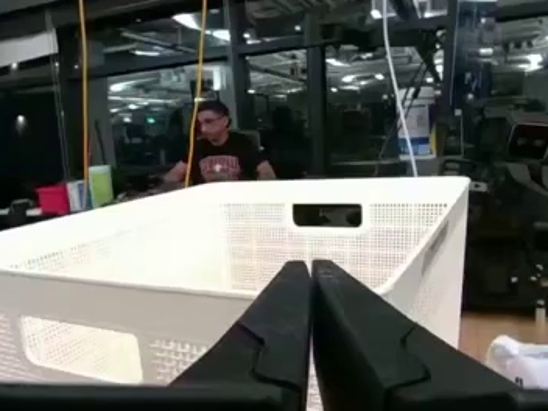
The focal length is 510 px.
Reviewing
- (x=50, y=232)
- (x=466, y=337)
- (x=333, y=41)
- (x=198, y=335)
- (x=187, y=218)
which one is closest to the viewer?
(x=198, y=335)

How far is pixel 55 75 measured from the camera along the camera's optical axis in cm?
365.9

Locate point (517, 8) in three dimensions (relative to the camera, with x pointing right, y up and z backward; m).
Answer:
(1.531, 1.242, -3.217)

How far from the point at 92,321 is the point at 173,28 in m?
3.73

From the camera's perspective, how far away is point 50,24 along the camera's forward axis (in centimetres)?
357.2

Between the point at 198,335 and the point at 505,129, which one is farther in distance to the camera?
the point at 505,129

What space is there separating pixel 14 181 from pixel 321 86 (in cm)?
331.3

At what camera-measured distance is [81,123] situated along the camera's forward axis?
145.98 inches

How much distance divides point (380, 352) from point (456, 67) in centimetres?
119.0

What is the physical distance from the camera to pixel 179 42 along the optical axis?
11.976 ft

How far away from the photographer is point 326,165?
54.19 inches

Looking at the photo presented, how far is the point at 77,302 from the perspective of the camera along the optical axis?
0.22 metres

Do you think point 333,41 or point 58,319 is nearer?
point 58,319

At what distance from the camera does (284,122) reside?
136.28 inches

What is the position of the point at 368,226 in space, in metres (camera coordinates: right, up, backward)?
(0.095, -0.021, -0.516)

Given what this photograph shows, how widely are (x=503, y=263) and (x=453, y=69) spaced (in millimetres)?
565

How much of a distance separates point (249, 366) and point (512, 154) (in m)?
0.58

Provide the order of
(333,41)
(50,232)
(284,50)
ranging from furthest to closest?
1. (284,50)
2. (333,41)
3. (50,232)

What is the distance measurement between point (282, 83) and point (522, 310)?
9.639 ft

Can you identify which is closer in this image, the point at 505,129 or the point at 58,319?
the point at 58,319

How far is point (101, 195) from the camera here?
7.649 feet

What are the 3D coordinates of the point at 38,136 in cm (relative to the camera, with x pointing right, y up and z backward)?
(-182.0, 53.5, -378.1)

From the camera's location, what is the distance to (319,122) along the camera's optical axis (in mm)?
1358
